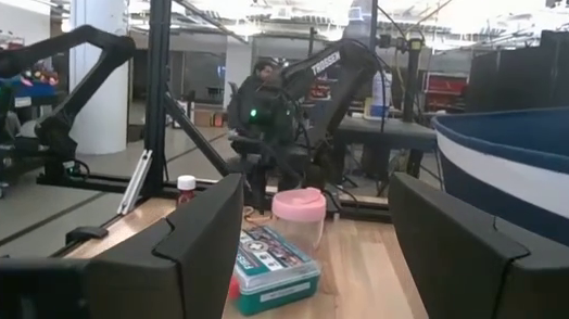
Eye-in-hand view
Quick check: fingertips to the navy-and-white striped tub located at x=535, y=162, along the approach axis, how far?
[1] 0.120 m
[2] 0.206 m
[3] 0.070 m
[1]
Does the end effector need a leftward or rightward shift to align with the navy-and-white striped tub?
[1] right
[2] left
[1]
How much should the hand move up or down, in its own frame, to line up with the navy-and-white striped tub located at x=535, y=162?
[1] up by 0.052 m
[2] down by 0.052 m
[2]
